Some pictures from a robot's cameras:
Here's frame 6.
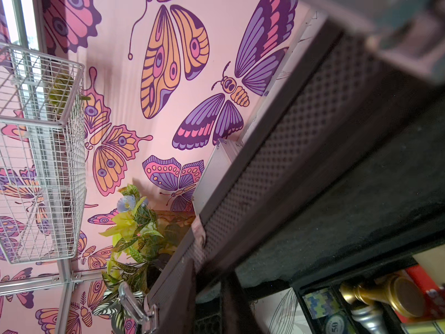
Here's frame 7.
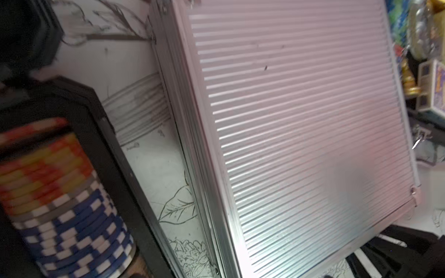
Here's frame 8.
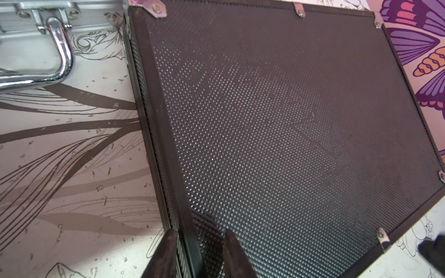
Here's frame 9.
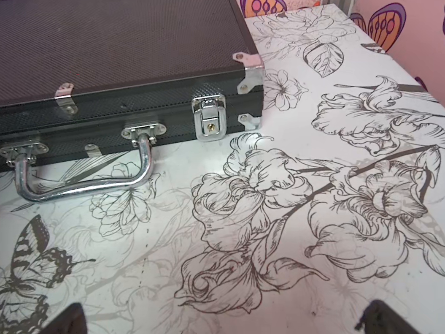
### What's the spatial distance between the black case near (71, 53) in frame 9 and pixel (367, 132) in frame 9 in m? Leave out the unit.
0.262

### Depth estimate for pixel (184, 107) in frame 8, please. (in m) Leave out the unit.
0.108

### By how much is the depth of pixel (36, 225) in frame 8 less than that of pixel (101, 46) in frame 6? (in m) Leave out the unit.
0.180

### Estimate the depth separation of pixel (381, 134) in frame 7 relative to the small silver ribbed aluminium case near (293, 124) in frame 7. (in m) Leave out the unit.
0.038

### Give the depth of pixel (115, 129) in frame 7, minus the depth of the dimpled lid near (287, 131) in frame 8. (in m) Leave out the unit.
0.040

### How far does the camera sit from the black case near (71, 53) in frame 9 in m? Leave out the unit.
0.239

